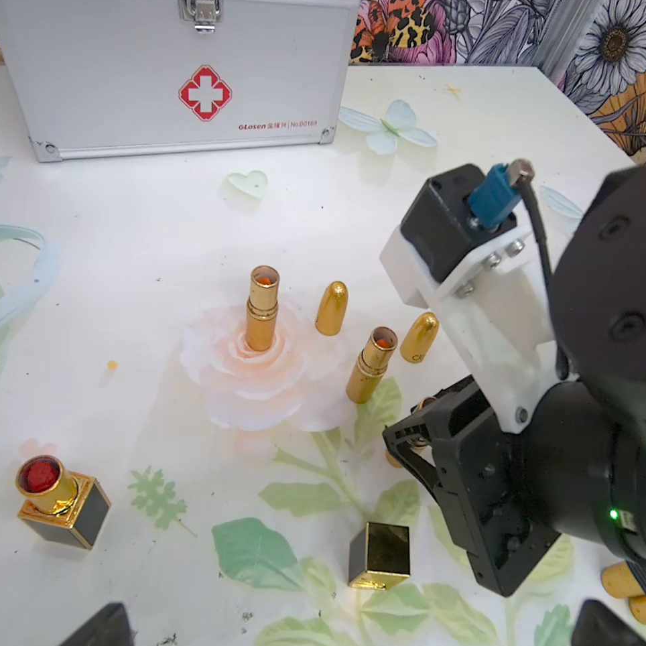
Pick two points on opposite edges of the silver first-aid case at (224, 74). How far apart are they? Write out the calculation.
Real size ≈ 25.0 cm
Edges: (10, 74), (346, 74)
Size in pixels = 346 - 10 = 336 px
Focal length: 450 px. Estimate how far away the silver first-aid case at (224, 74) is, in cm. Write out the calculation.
Distance from the camera = focal length · real size / size in pixels = 450 · 25.0 / 336 = 33.5 cm
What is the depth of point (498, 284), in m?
0.177
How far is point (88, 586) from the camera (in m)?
0.218
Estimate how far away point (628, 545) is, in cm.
15.5
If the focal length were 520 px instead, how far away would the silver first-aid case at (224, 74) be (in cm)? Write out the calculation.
Distance from the camera = focal length · real size / size in pixels = 520 · 25.0 / 336 = 38.7 cm
